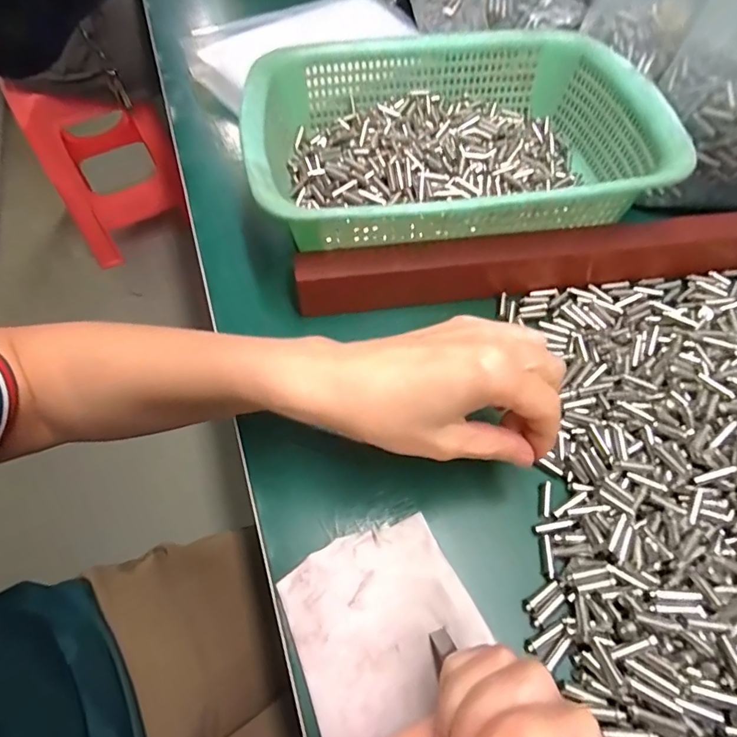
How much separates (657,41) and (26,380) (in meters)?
0.51

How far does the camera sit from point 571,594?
0.23 m

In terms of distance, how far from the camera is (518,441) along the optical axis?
0.23 meters

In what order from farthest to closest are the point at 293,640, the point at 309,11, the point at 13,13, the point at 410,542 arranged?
1. the point at 13,13
2. the point at 309,11
3. the point at 410,542
4. the point at 293,640

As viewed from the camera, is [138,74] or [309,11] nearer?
[309,11]

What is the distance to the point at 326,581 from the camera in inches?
9.22

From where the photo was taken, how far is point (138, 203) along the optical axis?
1359 mm

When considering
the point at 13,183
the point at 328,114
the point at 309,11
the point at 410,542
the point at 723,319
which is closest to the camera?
the point at 410,542

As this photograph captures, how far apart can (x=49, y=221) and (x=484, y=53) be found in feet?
5.02

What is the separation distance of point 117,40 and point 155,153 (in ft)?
0.81

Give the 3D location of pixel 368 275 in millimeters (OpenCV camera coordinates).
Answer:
(0, -60, 303)

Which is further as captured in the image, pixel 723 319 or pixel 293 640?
pixel 723 319

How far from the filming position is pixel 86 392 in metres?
0.24

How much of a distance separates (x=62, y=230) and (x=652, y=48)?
1.65 meters

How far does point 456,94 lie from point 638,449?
351 mm

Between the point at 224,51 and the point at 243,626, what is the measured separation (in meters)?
0.58

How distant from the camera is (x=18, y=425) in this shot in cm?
26.2

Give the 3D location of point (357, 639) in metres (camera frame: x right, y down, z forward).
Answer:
(-0.005, 0.129, 0.222)

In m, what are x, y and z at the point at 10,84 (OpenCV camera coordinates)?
(-0.769, -0.611, 1.002)

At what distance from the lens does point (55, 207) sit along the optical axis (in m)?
1.43

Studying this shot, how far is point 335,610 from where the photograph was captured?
0.748 ft

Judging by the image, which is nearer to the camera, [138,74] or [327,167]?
[327,167]

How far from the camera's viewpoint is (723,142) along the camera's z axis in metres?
0.33
